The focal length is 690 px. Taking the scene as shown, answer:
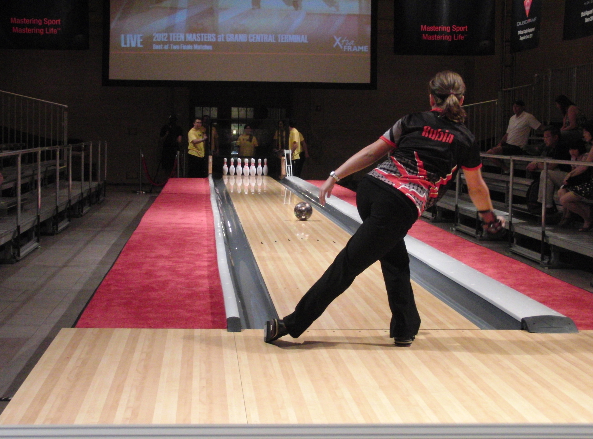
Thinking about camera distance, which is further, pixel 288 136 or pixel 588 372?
pixel 288 136

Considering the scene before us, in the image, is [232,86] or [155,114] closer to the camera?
[232,86]

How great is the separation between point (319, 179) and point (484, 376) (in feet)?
41.0

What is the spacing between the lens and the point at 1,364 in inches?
124

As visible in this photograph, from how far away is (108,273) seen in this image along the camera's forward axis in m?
4.44

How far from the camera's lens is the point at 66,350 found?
8.42ft

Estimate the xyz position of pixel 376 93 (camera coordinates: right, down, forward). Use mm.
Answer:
(1685, -2669, 14500)

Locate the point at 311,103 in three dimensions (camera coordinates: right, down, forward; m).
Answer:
(0.31, -2.45, 14.47)

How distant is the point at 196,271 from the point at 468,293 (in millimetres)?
1923

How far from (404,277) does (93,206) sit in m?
8.09

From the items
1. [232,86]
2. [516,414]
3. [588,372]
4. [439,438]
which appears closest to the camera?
[439,438]

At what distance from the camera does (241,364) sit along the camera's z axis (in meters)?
2.48

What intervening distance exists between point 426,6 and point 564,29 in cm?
269

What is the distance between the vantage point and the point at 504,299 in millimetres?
3330

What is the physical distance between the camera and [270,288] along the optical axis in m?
4.16

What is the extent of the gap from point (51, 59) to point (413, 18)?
7.77 meters

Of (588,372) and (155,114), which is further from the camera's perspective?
(155,114)

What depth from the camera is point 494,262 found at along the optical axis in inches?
214

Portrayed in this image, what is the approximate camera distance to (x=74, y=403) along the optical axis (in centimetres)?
206

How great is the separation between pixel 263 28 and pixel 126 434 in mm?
10143

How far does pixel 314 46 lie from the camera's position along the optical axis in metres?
10.9

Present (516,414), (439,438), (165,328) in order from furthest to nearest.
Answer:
(165,328)
(516,414)
(439,438)

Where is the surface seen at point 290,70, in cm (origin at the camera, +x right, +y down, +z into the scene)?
(-10, -238, 1097)
